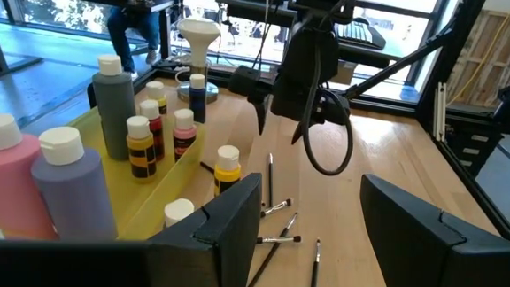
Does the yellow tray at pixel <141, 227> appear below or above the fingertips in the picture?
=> Below
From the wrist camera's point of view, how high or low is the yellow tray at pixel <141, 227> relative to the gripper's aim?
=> Down 5.7 in
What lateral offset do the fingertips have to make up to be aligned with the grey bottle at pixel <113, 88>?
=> Left 9.8 in
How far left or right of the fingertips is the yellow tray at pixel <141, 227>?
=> Left 6.6 in
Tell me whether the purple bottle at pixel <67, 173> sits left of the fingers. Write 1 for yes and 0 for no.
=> 1
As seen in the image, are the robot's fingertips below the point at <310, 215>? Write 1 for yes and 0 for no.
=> 0
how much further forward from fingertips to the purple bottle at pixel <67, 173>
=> ~4.5 in
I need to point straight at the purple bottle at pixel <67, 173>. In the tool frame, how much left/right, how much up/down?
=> Left 7.5 in, down 2.2 in
